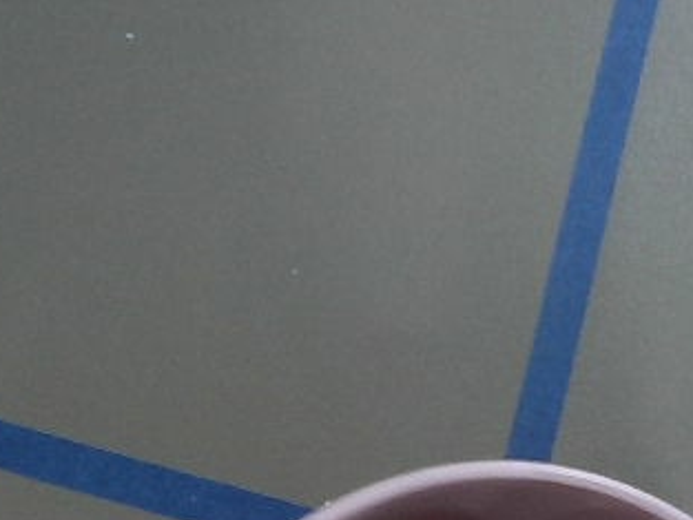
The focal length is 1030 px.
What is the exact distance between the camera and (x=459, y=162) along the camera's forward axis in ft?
0.770

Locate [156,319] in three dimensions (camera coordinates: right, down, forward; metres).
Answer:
(-0.041, 0.013, 0.228)

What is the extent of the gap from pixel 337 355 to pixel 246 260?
2.9cm

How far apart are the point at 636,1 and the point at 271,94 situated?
88 mm

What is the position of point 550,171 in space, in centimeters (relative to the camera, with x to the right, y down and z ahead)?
(4.6, -2.0, 23.4)

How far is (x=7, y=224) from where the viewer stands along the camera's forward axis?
0.234 metres

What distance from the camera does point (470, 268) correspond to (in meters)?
0.229

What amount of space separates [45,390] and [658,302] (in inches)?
5.36

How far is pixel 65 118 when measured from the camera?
0.239 m

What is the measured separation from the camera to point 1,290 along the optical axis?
0.230 metres

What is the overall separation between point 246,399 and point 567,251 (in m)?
0.079

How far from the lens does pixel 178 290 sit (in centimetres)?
23.0

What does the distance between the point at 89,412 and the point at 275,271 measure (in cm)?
5.0

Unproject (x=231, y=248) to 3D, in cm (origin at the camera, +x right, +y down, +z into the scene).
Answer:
(-2.5, -0.2, 23.1)

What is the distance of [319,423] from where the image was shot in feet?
0.730

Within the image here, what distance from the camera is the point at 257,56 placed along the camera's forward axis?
0.791ft

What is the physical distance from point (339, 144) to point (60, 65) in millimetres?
65

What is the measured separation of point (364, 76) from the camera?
0.786ft
